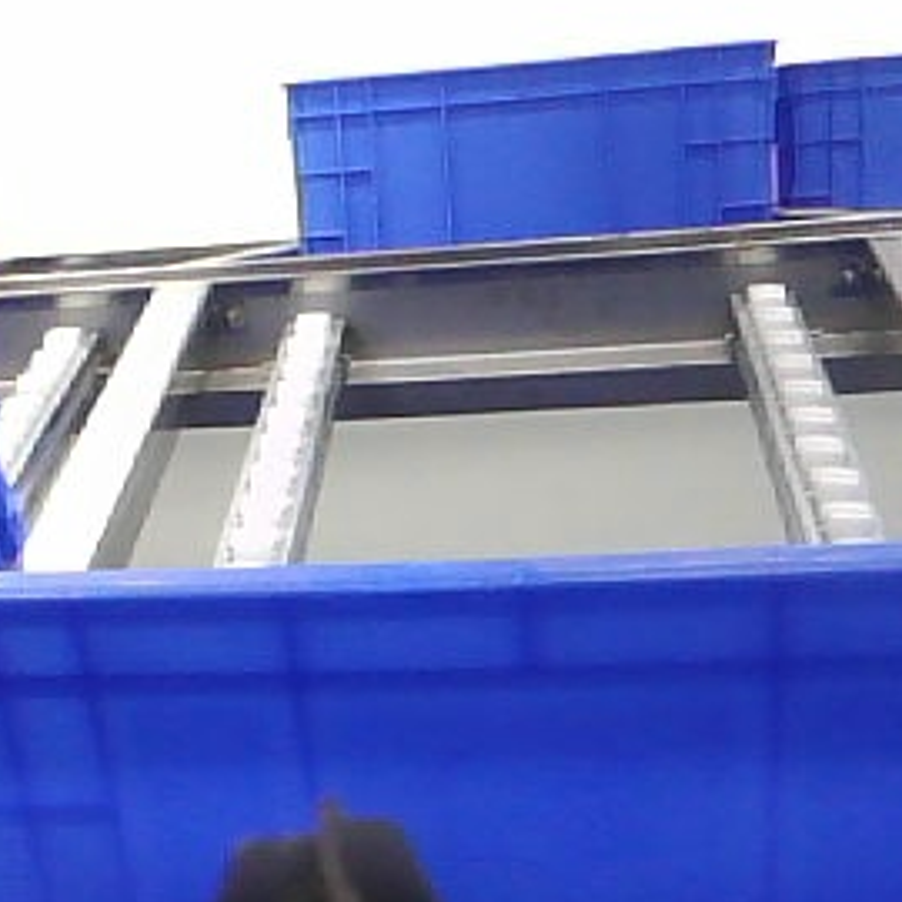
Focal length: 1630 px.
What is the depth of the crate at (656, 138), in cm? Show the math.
True size: about 38.1 cm
Edge pixels: (297, 171), (773, 130)
Size in the image = sqrt((773 - 297)^2 + (171 - 130)^2) = 478 px
Depth = focal length * true size / size in the image = 1630 * 38.1 / 478 = 129.9 cm
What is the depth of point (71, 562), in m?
0.78
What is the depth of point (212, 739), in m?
0.49
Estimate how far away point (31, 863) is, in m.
0.52
